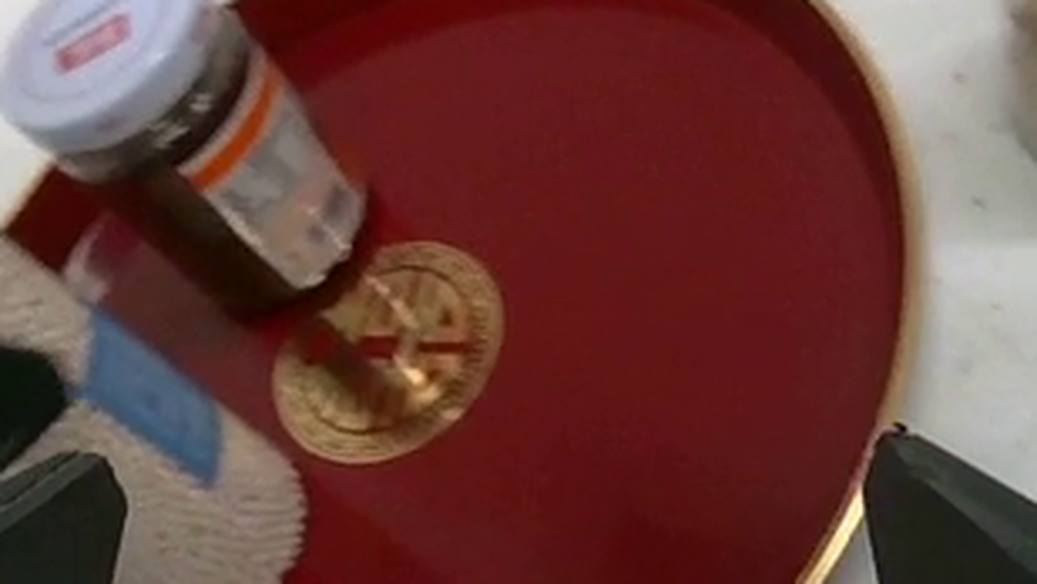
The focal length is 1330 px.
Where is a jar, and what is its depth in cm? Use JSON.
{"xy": [135, 75], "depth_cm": 32.2}
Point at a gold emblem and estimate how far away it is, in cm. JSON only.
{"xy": [387, 367], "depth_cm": 36.8}
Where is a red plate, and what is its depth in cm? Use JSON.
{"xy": [588, 99], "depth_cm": 39.4}
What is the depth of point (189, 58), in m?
0.329
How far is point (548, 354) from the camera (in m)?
0.350
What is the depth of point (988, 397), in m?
0.300
